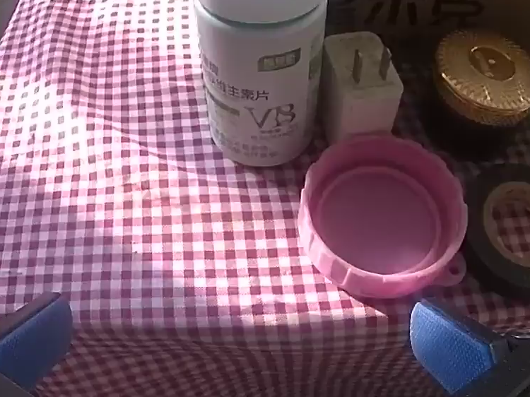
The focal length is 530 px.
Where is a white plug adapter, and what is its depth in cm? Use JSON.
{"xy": [362, 85], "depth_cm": 21.1}
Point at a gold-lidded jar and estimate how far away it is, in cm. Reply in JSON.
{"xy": [487, 82], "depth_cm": 21.4}
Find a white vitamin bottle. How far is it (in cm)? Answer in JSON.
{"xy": [258, 43], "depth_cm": 18.0}
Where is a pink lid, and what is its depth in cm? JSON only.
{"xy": [381, 216], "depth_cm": 22.1}
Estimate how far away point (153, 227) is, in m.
0.229
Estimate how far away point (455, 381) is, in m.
0.101
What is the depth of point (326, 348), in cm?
20.8
